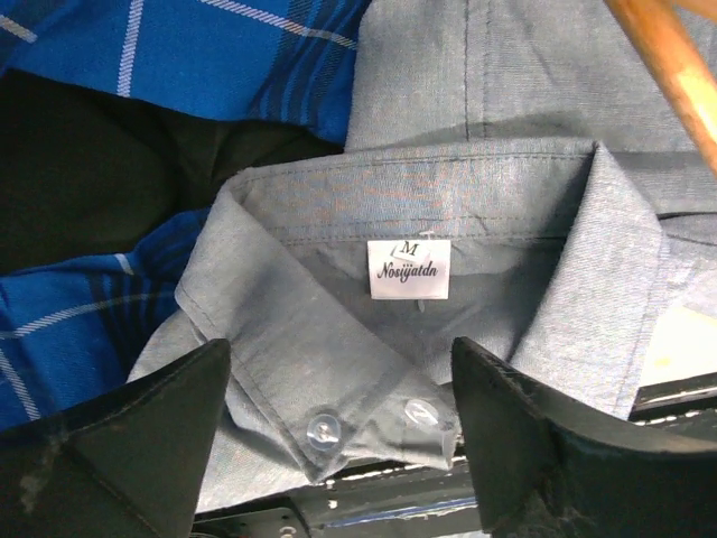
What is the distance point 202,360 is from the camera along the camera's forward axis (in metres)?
0.119

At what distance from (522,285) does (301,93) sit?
113mm

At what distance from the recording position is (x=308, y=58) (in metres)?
0.163

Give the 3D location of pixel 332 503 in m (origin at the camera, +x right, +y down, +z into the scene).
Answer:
(-0.029, 0.209, 0.393)

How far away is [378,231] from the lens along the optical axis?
0.530 feet

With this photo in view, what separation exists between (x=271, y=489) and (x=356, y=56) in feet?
0.533

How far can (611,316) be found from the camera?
14.0 cm

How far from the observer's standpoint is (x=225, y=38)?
0.461ft

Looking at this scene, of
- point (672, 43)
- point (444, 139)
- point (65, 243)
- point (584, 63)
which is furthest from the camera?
point (65, 243)

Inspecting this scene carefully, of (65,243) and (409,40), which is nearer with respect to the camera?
(409,40)

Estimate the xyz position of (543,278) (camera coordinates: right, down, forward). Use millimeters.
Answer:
(63, 2, 152)

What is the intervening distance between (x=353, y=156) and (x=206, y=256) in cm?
6.0

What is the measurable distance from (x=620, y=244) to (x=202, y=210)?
0.596 feet

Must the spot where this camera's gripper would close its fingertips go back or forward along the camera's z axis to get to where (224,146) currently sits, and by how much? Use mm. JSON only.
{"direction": "forward", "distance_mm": 27}

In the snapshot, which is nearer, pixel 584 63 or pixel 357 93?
pixel 584 63

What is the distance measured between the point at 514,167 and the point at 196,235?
0.159 metres

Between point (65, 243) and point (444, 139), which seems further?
point (65, 243)

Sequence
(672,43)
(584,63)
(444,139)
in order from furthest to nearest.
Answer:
(444,139) → (584,63) → (672,43)

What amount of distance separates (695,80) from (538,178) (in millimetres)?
47

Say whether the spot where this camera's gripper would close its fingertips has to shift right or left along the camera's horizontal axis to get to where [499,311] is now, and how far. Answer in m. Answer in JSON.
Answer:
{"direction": "right", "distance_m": 0.057}

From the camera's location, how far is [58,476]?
2.45 inches

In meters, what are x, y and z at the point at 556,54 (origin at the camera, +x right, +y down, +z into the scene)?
(0.058, -0.066, 0.130)

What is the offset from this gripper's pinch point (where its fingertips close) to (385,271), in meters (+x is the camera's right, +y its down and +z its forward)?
(0.017, -0.025, 0.020)

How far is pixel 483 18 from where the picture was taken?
0.132 m

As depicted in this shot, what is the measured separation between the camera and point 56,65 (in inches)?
5.14

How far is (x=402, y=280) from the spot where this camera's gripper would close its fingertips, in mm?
37

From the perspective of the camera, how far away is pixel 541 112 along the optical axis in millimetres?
136
